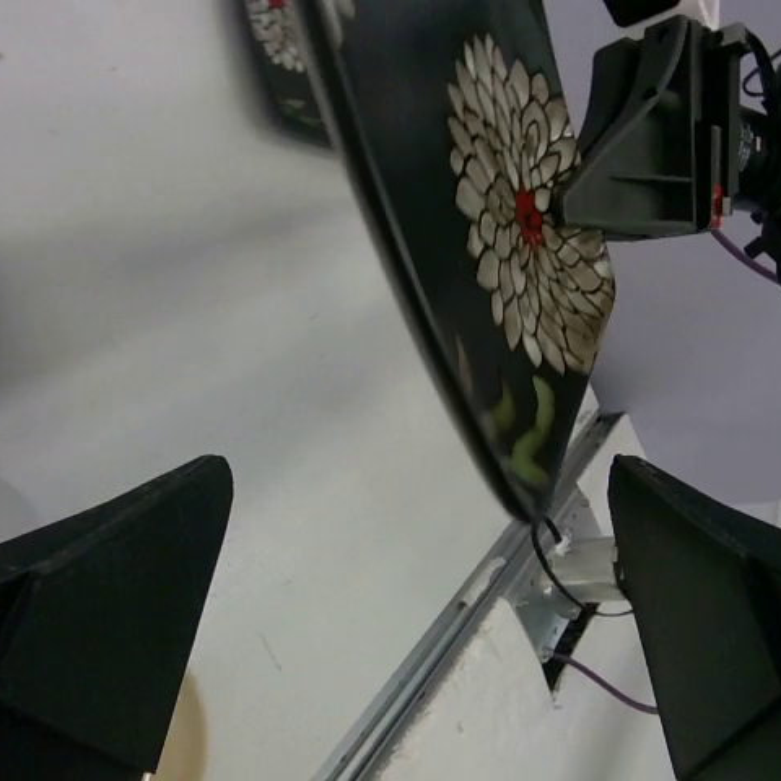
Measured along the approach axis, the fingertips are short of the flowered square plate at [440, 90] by 5 inches.
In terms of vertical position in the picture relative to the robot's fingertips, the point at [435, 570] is further down.
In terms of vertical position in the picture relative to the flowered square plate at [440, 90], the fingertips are further down.
